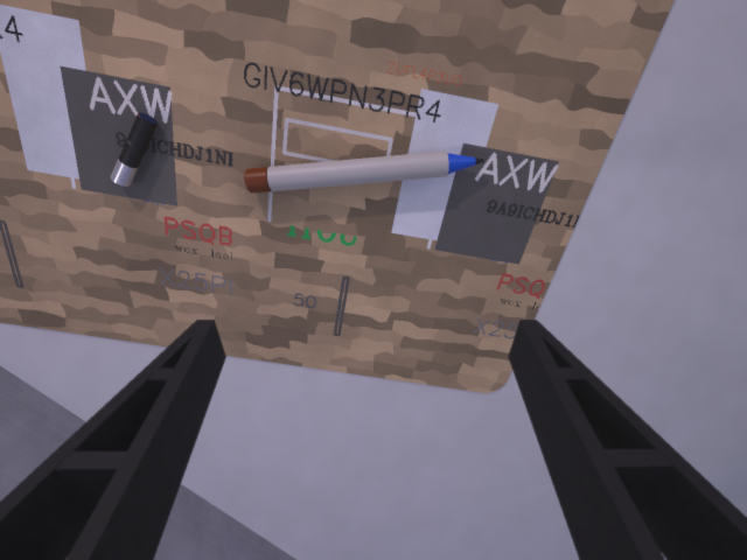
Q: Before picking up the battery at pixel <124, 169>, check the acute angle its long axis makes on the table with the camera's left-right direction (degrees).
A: Approx. 53 deg
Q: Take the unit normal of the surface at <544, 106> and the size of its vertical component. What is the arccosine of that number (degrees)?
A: Approx. 0 deg
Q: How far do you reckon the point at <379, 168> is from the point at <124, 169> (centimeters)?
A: Approx. 14.8 cm
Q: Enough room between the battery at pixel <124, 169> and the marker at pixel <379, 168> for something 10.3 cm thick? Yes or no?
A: No
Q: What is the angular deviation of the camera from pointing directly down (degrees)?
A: Approx. 27 deg
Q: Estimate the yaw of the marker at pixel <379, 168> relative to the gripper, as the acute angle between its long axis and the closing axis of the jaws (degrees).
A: Approx. 5 deg
